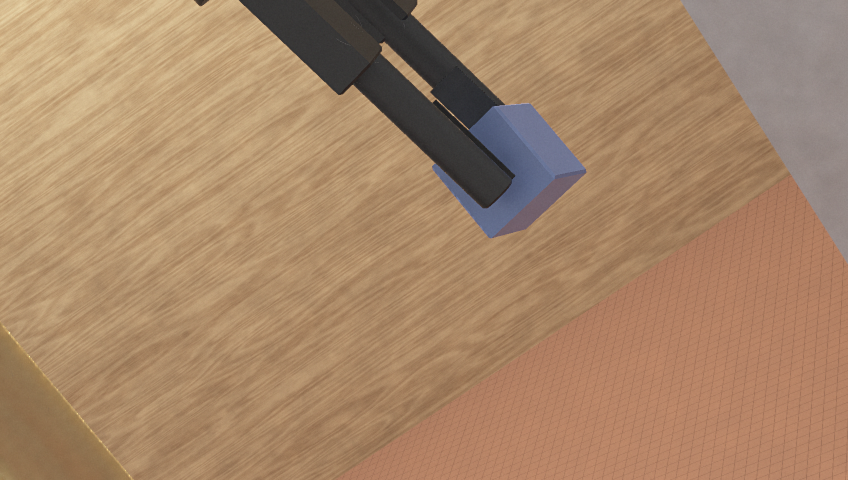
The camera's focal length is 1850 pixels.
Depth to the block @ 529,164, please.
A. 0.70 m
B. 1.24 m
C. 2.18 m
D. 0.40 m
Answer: A
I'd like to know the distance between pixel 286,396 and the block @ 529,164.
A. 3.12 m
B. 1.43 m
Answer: A
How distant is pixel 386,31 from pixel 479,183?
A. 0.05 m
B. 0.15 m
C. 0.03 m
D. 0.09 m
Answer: D
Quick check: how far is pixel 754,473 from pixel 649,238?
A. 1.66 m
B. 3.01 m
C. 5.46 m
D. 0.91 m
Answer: D
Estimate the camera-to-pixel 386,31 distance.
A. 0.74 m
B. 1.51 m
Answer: A
